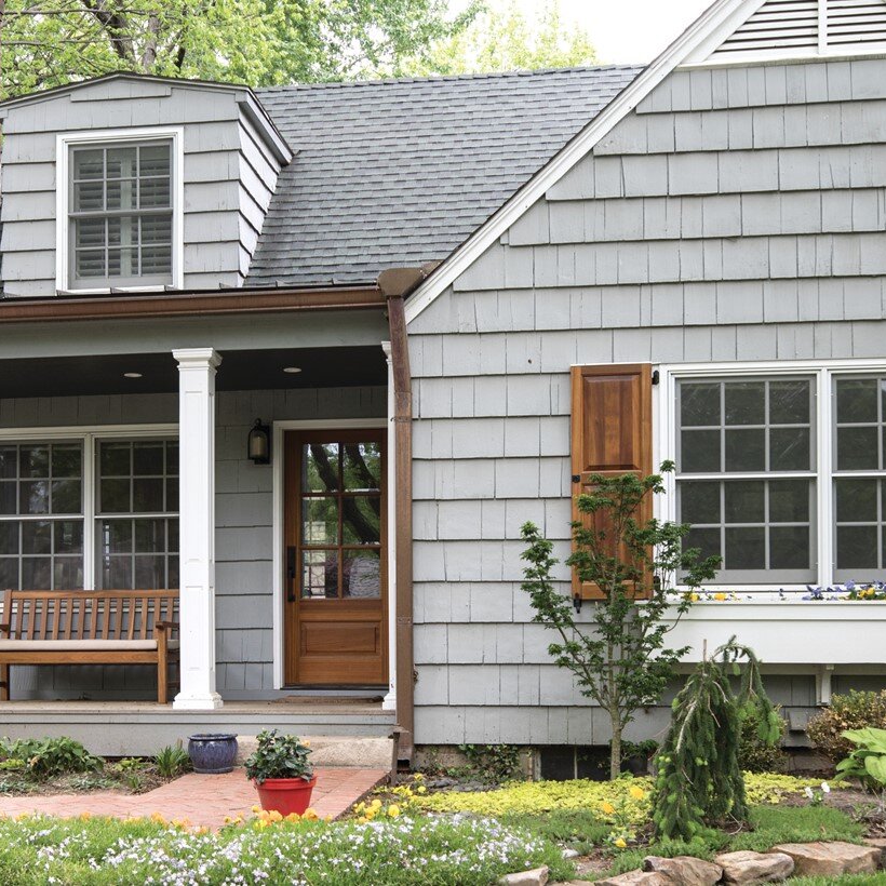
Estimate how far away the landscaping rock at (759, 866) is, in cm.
574.2
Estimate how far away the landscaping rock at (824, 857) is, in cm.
584.8
